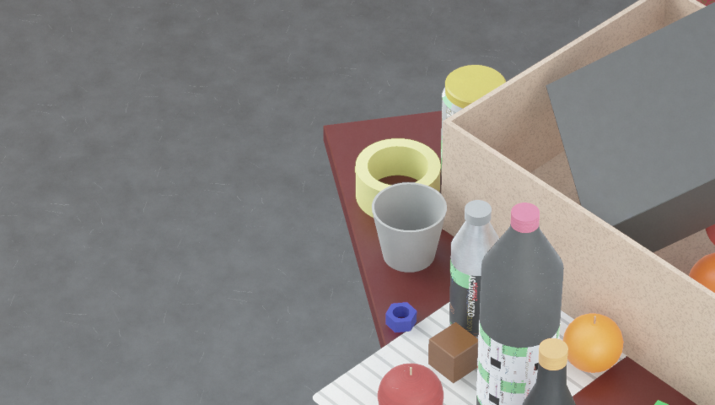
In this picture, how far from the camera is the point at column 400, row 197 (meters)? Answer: 2.85 m.
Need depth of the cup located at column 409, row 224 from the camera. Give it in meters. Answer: 2.87 m.
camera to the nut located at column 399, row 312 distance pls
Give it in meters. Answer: 2.77 m.
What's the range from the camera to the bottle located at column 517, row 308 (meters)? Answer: 2.48 m.
